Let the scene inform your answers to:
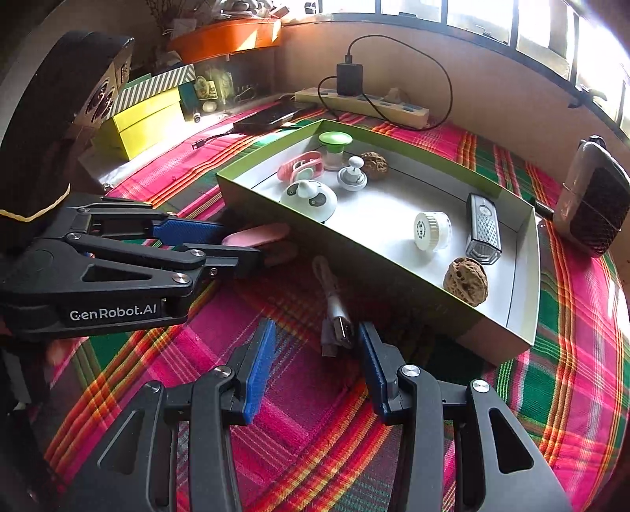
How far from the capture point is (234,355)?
8.8cm

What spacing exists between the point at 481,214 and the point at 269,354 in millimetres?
178

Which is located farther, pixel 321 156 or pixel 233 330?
pixel 321 156

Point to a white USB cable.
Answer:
[335, 315]

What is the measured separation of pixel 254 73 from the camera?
16.71 inches

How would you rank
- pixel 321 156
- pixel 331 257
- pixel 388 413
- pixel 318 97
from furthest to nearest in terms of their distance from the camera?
pixel 318 97, pixel 321 156, pixel 331 257, pixel 388 413

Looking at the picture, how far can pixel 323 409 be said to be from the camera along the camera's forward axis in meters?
0.104

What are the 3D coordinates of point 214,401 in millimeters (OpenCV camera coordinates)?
(-30, 42, 61)

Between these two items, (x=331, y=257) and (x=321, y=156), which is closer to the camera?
(x=331, y=257)

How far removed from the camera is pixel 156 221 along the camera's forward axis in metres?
0.131

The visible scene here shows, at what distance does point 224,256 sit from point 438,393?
11.6 cm

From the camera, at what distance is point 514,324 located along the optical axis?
11.2 centimetres

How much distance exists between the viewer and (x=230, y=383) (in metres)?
0.073

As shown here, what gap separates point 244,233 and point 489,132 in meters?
0.493

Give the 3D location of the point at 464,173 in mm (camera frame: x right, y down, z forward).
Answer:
(138, -83, 179)

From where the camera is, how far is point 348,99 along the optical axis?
0.355 meters

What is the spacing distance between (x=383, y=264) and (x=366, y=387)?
0.208ft

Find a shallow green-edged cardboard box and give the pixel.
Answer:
[275,193]

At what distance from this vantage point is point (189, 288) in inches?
3.28
